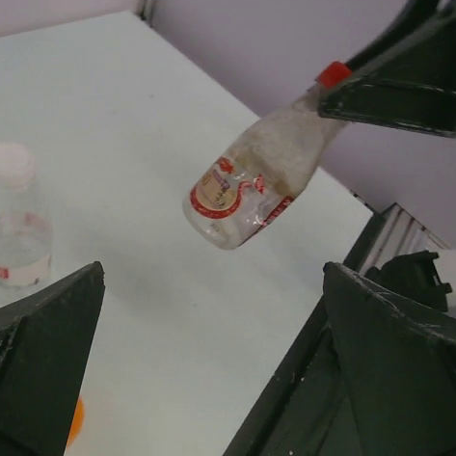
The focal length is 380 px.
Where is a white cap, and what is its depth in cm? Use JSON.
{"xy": [8, 162], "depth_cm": 26.5}
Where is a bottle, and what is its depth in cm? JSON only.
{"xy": [267, 167], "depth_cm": 24.2}
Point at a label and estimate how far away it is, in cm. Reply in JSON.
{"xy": [27, 275], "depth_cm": 36.6}
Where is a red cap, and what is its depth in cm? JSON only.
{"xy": [335, 72], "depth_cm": 23.6}
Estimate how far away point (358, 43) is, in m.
0.684
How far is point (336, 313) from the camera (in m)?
0.132
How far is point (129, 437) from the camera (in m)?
0.396
